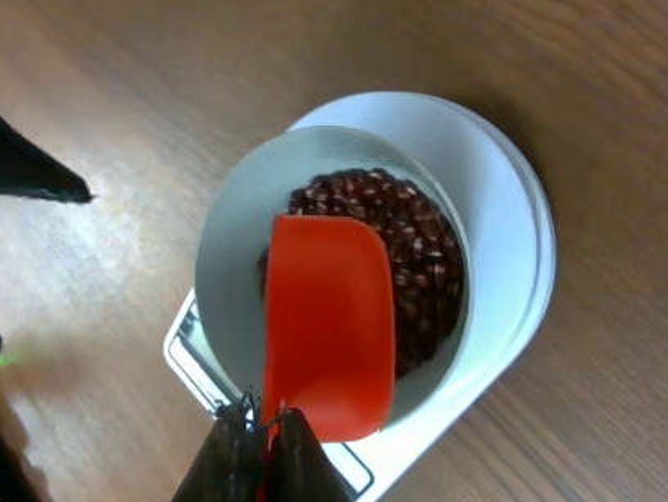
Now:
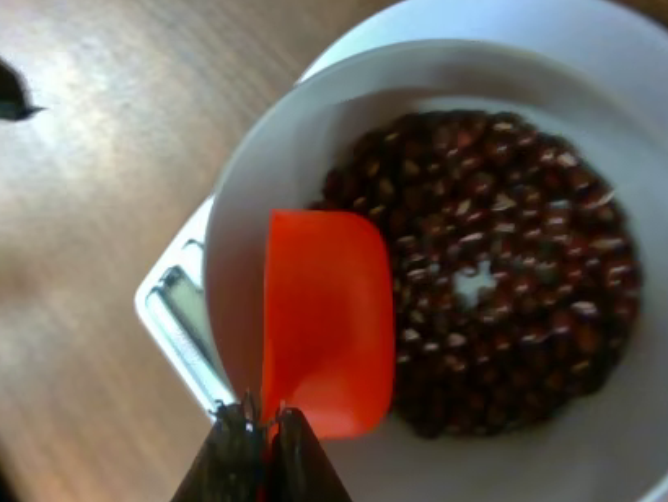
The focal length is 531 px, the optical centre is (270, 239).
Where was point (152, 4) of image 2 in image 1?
[160, 134]
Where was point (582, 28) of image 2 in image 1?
[410, 113]
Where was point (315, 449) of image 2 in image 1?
on the gripper
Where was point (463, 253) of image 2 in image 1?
hidden
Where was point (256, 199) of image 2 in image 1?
[231, 241]
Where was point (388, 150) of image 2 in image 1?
[310, 200]
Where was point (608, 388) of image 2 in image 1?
[455, 322]
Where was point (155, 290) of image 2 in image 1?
[176, 336]
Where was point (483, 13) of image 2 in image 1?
[356, 112]
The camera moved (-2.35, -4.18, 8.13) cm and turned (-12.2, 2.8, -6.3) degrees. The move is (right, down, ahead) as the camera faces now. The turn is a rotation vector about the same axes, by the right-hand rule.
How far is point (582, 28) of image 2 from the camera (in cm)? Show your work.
In image 1: (410, 113)
Lens distortion: small
Without the rotation = (410, 113) rotated by (12.2, -2.8, 6.3) degrees = (412, 4)
Shift in x = 412 - 582 = -170 px
Pixels from centre = 412 - 270 = 142 px
Depth = (focal length × move right - pixels from centre × move ahead) / shift = (531 × (-2.35) - 142 × 8.13) / (-170) = (-1247.85 - 1154.46) / (-170) = -2402.31 / (-170) = 14.1 cm
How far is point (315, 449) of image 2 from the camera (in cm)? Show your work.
In image 1: it moves with the camera, so can't triangulate
Estimated depth ≈ 7.5 cm
